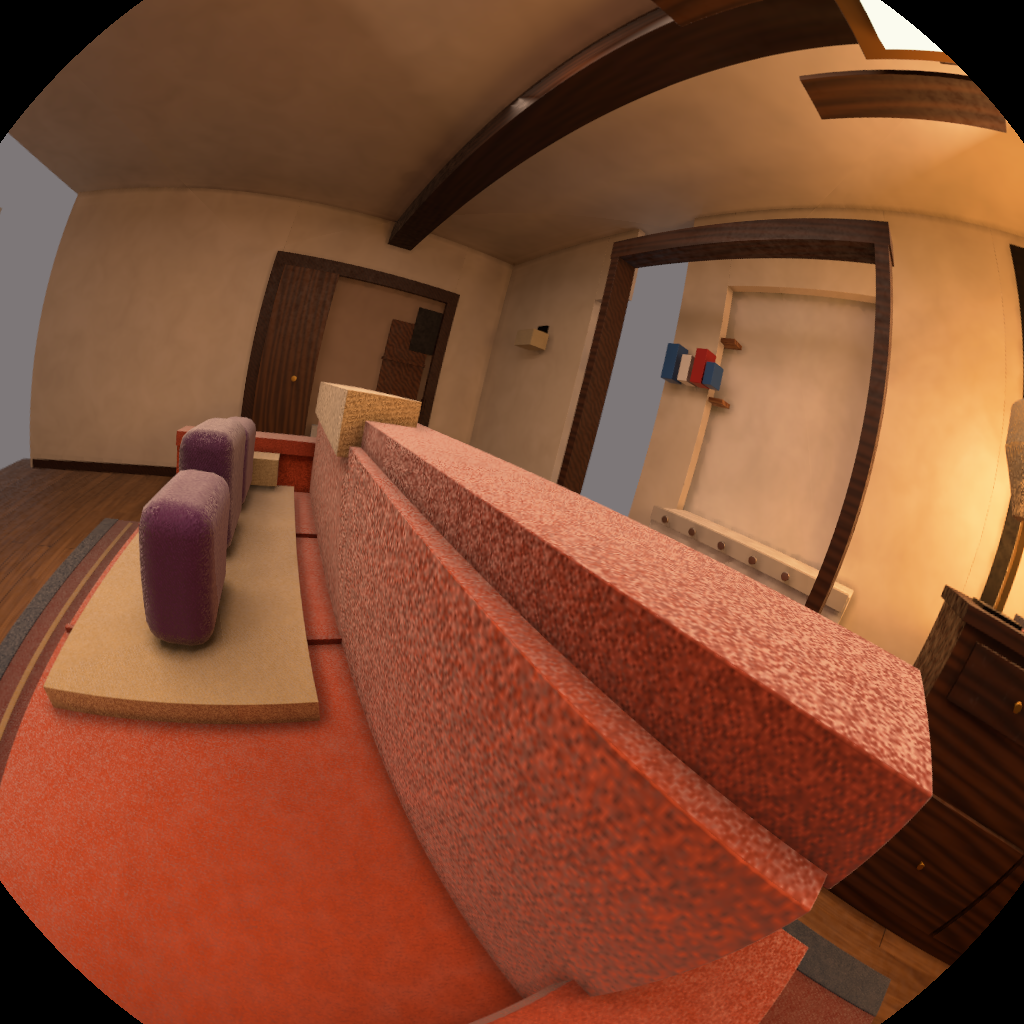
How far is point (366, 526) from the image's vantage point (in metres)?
0.665

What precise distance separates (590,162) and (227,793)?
3.206 meters

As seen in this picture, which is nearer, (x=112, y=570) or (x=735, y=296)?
(x=112, y=570)

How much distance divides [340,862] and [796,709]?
25.27 inches

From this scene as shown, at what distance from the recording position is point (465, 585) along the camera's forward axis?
1.121 feet

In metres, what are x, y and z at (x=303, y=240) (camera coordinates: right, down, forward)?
(-2.064, -2.687, 2.691)

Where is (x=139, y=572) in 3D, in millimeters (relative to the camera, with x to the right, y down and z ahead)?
(-1091, 177, 723)

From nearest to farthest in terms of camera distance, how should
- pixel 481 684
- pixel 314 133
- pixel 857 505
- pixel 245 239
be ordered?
pixel 481 684
pixel 857 505
pixel 314 133
pixel 245 239

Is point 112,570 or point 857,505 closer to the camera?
point 112,570

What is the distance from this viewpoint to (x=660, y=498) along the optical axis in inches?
91.06

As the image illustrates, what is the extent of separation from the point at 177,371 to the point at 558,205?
148.74 inches

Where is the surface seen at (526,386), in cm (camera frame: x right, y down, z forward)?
(14.2, -123.2, 359.8)

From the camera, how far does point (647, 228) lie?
2351 millimetres

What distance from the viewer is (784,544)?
1.727 meters

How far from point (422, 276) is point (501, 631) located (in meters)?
4.249

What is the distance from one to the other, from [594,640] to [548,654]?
0.040 metres

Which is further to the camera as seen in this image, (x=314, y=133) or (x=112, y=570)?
(x=314, y=133)

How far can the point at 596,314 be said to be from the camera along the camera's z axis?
289.6cm

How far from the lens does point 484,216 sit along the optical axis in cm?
279.0

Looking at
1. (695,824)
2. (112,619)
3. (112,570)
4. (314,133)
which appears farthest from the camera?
(314,133)

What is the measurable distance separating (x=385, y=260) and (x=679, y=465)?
3467mm

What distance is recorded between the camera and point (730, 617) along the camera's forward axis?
0.724 feet

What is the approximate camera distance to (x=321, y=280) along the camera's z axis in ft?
9.374
